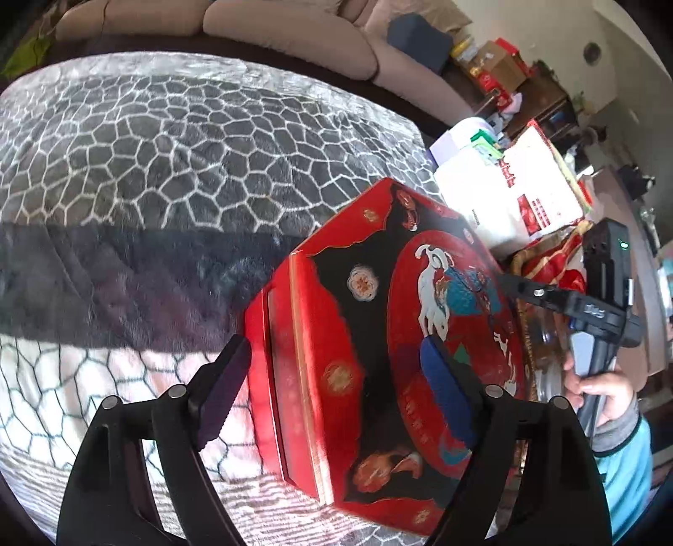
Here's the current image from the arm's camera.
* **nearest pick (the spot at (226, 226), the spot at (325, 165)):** spot at (226, 226)
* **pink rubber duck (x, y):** Not in the image
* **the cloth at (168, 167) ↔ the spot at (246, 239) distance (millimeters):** 104
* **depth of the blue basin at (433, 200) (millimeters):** Not in frame
